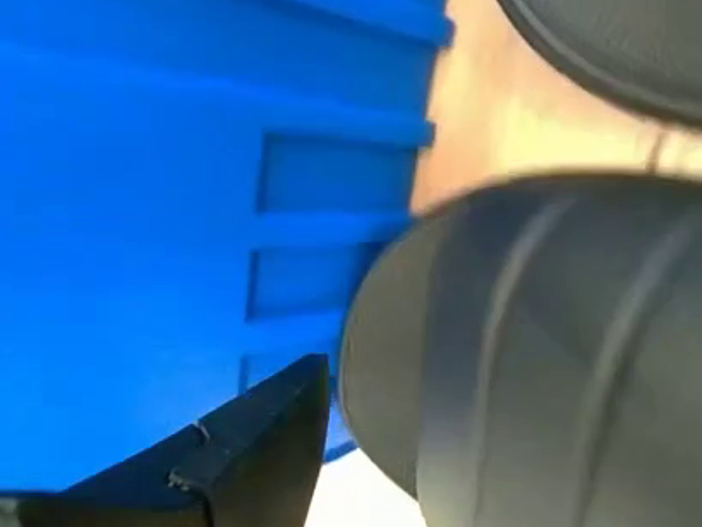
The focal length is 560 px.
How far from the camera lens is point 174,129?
0.128 m

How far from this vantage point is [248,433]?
0.230 feet

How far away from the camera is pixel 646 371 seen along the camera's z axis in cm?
7.8

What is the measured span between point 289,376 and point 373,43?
0.103m

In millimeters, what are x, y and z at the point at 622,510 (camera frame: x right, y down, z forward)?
(41, 38, 79)

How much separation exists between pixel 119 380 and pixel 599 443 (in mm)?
108

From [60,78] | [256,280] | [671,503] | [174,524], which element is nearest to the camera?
[174,524]

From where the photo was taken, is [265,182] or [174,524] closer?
[174,524]

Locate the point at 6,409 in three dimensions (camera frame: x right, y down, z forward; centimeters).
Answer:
(-7.3, 3.1, 12.3)

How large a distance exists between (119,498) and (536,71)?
0.143 m

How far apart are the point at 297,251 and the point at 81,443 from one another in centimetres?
7.2

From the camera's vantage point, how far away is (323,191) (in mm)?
160

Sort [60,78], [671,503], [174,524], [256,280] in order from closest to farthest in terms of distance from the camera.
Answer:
[174,524], [671,503], [60,78], [256,280]

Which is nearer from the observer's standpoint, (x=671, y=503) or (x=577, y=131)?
(x=671, y=503)

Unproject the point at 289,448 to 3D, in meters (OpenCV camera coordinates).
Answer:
(-0.008, 0.026, 0.078)

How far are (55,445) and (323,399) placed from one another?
7.4cm

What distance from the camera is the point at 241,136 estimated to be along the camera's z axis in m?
0.139

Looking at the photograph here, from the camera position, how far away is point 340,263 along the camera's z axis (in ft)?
0.566

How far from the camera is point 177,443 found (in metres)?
0.068

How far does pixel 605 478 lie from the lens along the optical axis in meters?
0.083

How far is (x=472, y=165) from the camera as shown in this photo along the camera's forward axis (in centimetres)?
16.9

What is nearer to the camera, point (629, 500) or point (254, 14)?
point (629, 500)

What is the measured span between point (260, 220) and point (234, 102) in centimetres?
3.1
